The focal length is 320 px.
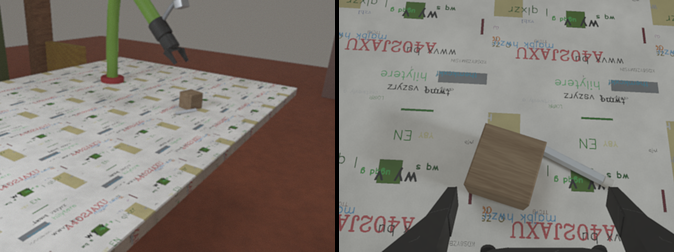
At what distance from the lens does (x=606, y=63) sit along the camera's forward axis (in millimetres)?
333

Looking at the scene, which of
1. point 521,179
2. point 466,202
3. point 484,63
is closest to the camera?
point 521,179

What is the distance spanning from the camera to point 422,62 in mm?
324

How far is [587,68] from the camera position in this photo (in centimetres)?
33.0

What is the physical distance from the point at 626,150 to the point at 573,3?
0.565ft

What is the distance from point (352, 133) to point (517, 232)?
6.93 inches

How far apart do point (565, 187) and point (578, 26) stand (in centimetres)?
17.5

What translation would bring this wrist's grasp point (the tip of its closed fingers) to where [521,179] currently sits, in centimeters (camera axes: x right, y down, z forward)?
(-0.1, 0.7, 9.0)

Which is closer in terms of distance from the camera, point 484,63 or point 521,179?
point 521,179

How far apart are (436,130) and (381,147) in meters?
0.052

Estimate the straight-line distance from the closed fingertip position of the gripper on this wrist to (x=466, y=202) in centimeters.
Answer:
14.5

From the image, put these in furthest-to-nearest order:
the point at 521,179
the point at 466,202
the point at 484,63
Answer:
the point at 484,63, the point at 466,202, the point at 521,179

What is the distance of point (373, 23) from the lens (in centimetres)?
33.7

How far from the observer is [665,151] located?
0.304 metres

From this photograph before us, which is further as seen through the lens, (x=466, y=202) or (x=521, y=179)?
(x=466, y=202)

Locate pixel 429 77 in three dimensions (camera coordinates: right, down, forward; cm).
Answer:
(-7.7, -4.8, 31.9)

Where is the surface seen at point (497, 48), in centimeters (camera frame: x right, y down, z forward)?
(-0.9, -8.1, 33.3)

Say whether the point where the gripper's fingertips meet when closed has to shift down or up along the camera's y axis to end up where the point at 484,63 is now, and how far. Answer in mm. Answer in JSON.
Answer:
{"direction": "up", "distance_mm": 96}

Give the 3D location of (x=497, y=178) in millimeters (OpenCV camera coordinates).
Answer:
(-6, 39, 238)

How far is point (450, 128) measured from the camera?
303 millimetres

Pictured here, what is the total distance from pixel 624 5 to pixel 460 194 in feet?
0.892

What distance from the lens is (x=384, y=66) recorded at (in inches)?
12.64

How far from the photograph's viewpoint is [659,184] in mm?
294

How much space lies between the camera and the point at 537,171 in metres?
0.242

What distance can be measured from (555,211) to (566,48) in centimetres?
16.7
